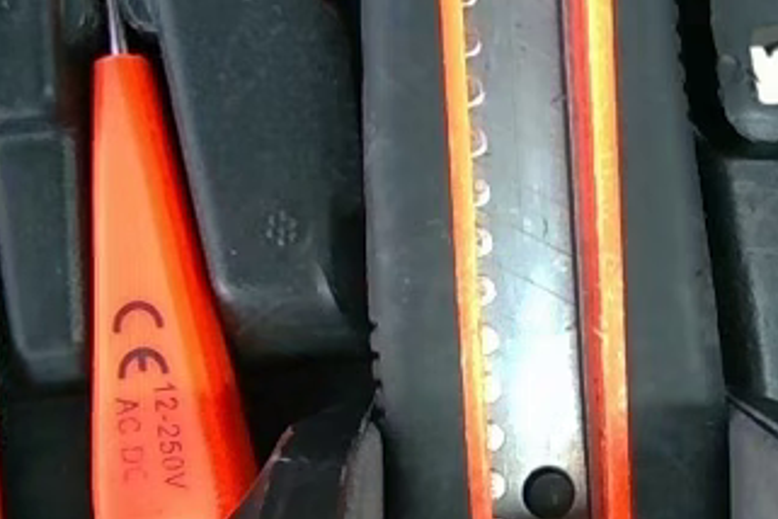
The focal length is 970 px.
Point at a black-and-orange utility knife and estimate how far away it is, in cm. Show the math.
Pixel: (539, 253)
Edge pixels: (379, 361), (718, 361)
Size in the image = 718 − 379 = 339 px
Physical size ≈ 3.4 cm
Depth = focal length × physical size / size in the image = 970 × 3.4 / 339 = 9.7 cm
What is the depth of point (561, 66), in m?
0.101
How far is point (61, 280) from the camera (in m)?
0.101
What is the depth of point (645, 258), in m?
0.096
